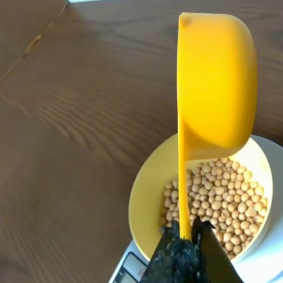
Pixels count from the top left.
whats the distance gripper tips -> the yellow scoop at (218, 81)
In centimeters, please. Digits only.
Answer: 6.1
